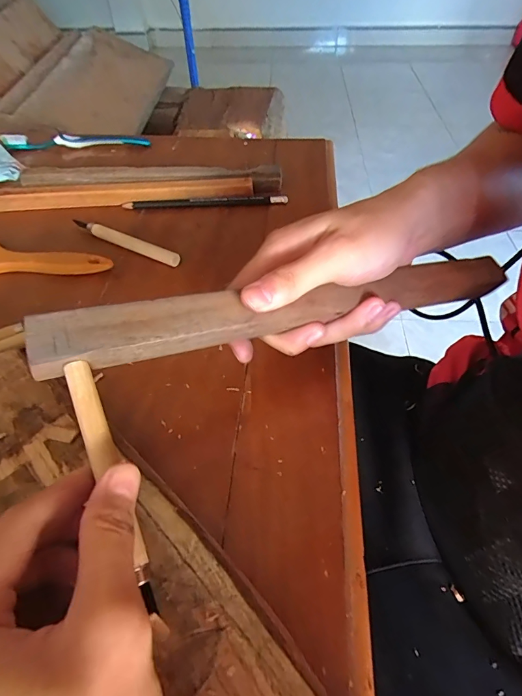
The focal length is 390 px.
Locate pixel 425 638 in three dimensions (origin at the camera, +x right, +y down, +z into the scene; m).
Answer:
(0.112, 0.198, 0.267)

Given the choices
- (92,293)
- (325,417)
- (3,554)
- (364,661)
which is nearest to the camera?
(3,554)

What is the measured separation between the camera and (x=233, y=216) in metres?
0.413

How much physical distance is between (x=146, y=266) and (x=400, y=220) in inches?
9.03

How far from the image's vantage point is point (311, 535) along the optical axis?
217mm

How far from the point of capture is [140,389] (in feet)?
0.906

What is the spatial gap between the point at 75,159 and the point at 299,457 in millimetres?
518

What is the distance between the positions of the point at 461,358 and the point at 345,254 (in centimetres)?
22.8

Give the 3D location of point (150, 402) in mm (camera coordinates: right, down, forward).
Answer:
(-77, 38, 271)

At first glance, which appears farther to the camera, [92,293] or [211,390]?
[92,293]

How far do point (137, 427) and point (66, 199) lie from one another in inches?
11.71

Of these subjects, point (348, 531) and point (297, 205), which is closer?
point (348, 531)

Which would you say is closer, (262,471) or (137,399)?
(262,471)

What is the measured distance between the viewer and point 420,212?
0.250 metres

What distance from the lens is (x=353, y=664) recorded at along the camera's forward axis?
7.24 inches

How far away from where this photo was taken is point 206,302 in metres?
0.219

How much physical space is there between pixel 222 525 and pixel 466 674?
0.618ft

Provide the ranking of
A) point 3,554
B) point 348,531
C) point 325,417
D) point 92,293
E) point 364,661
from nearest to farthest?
1. point 3,554
2. point 364,661
3. point 348,531
4. point 325,417
5. point 92,293

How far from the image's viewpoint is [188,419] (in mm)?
263

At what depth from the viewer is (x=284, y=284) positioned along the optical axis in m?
0.219

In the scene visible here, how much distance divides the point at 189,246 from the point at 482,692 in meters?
0.395

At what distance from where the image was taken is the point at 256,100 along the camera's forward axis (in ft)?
4.020

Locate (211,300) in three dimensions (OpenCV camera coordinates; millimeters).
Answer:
(-28, -27, 220)
